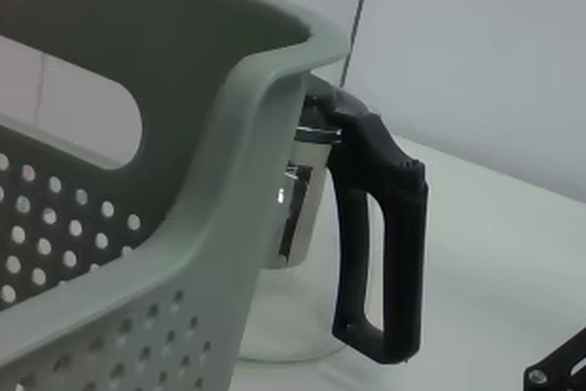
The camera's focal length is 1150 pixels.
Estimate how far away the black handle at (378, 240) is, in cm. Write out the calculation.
True size ≈ 11.2 cm
Edge pixels: (367, 109), (390, 363)
Apparent size = √((390 − 367)² + (363 − 109)²) = 255 px
Distance from the camera = focal length × true size / apparent size = 1150 × 11.2 / 255 = 50.5 cm
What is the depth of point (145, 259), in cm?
22.4
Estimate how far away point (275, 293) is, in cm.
56.4
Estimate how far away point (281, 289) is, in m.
0.57
